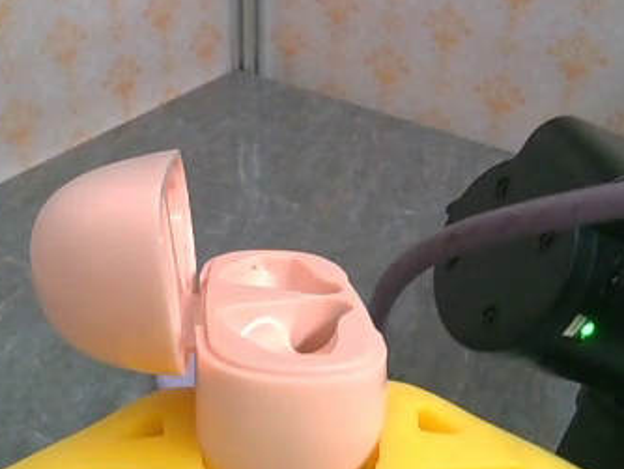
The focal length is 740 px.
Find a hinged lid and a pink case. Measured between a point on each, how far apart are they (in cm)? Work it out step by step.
Hinged lid: at (113, 234), depth ≈ 7.3 cm
Pink case: at (258, 363), depth ≈ 6.9 cm
Difference across the image ≈ 1.9 cm
Depth difference = 7.3 - 6.9 = 0.4 cm
Total distance = √(difference across the image² + depth difference²) = √(1.9² + 0.4²) = 1.9 cm
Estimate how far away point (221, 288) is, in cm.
8.6
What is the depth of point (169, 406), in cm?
8.1
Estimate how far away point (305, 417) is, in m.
0.067
